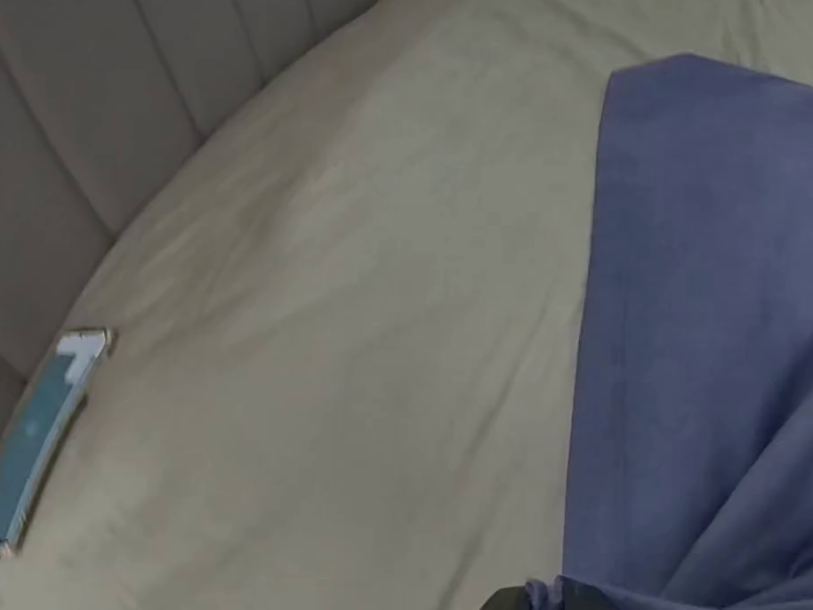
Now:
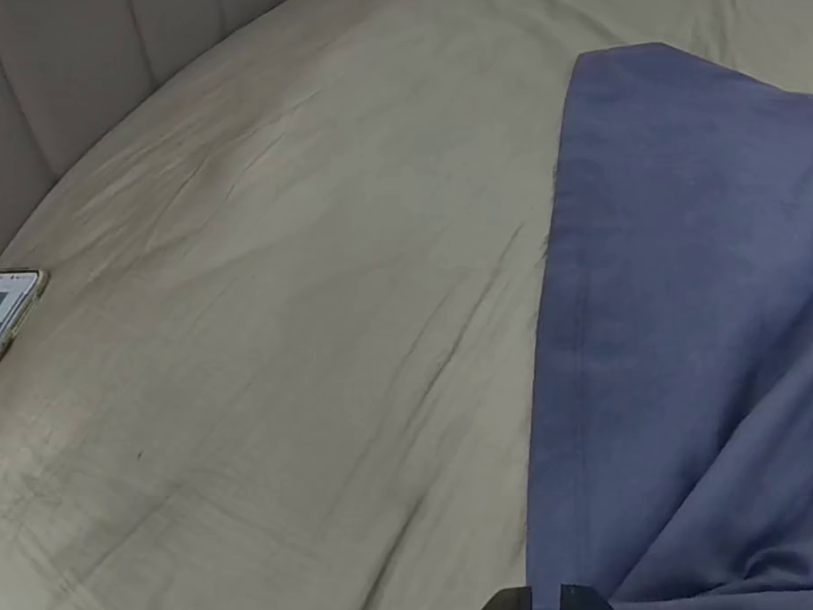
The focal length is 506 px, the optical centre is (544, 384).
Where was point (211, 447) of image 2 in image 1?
[283, 495]
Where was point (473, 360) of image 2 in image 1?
[524, 402]
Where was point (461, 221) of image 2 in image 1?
[505, 262]
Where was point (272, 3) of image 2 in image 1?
[307, 47]
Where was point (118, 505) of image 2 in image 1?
[199, 550]
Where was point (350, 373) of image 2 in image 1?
[408, 421]
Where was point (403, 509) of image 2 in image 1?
[462, 547]
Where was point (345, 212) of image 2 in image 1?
[395, 260]
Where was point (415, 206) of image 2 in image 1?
[461, 250]
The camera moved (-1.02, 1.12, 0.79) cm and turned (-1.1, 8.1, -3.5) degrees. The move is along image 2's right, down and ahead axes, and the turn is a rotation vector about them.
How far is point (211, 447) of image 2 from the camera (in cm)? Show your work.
Same point in image 1: (283, 495)
Lens distortion: too large to triangulate
Depth by eye ≈ 16.5 cm
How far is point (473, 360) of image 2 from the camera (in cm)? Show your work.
Same point in image 1: (524, 402)
Lens distortion: small
With the camera's turn undone = (524, 402) rotated by (1.1, -8.1, 3.5) degrees = (451, 389)
Parallax in y = 389 − 360 = 29 px
Pixels from centre = 389 − 384 = 5 px
Depth = (focal length × move down − pixels from centre × move ahead) ÷ parallax = (506 × 1.12 − 5 × 0.79) ÷ 29 = (566.72 − 3.95) ÷ 29 = 562.77 ÷ 29 = 19.4 cm
